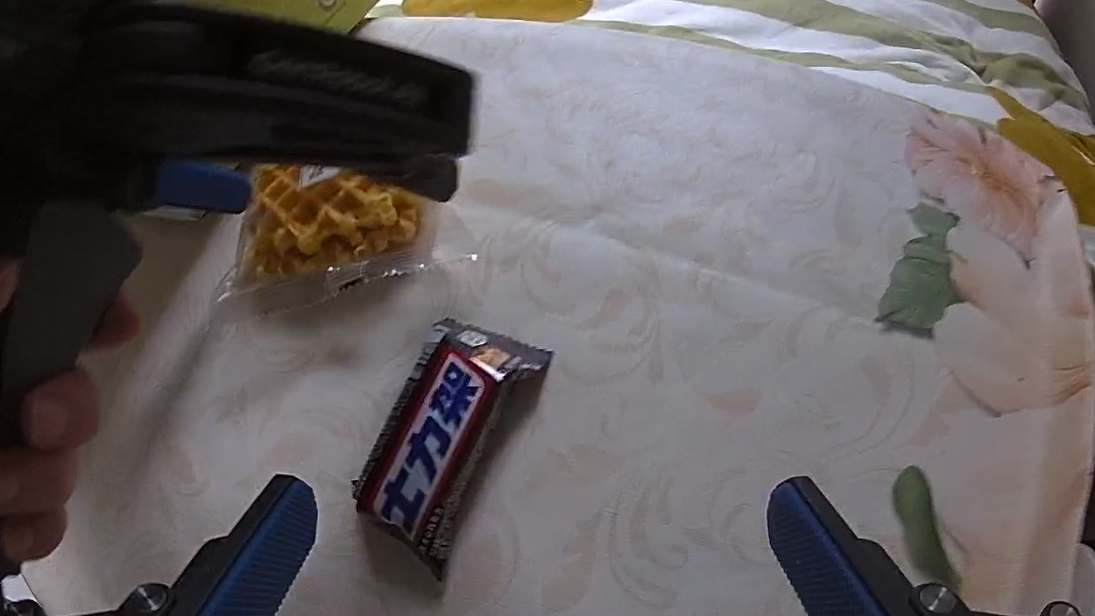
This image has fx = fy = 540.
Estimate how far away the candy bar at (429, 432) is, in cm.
15.7
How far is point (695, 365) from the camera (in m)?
0.164
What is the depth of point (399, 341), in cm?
18.6
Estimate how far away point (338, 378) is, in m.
0.183
